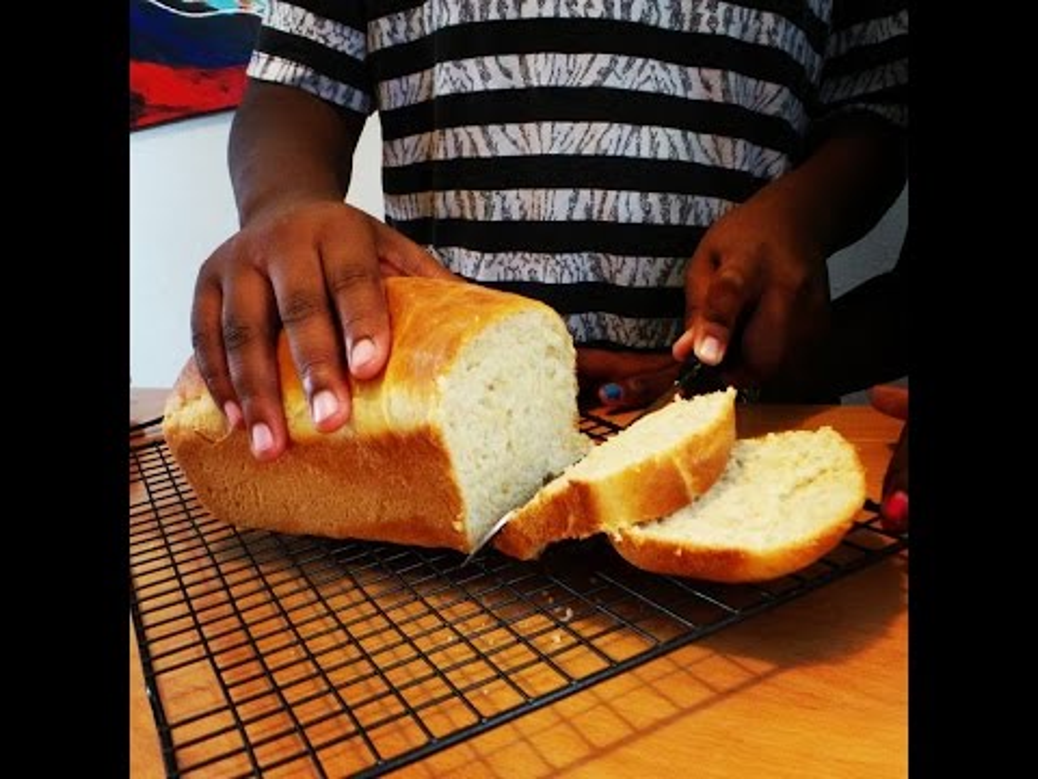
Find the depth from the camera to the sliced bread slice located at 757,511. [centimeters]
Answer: approx. 51.8 cm
